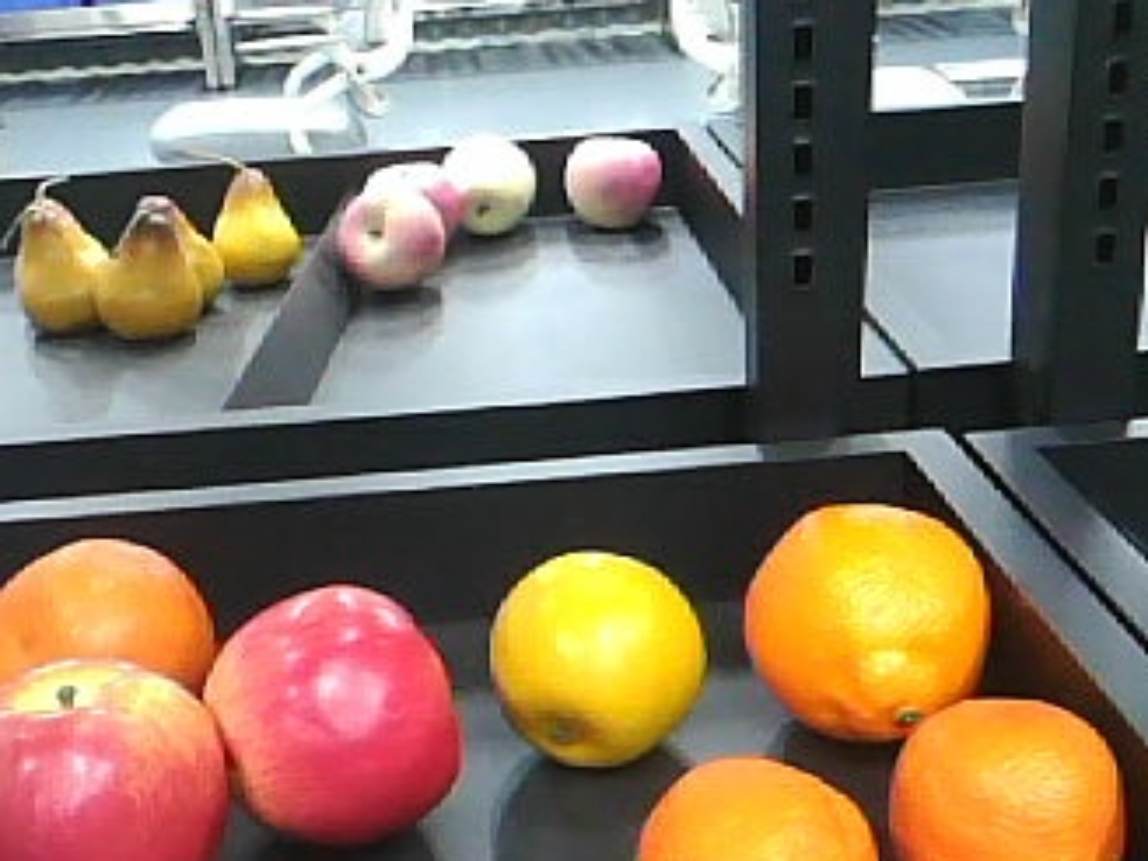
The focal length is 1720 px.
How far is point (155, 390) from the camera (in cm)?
118.6
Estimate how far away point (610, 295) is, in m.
1.313
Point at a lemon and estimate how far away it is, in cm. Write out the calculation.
Position in the image: (596, 638)
Opposite edges: (491, 658), (705, 658)
Apparent size = 705 - 491 = 214 px
True size ~ 8.4 cm
Depth = focal length * true size / apparent size = 1720 * 8.4 / 214 = 67.5 cm
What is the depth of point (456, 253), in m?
1.473
